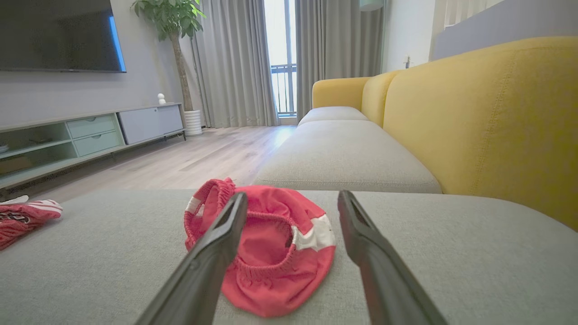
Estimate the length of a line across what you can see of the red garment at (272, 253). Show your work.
Physical size ≈ 18.1 cm
Edges: (193, 197), (318, 285)
Size in pixels = sqrt((318 - 193)^2 + (285 - 197)^2) = 153 px
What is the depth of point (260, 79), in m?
3.636
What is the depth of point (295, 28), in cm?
327.8
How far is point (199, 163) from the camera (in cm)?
200.3
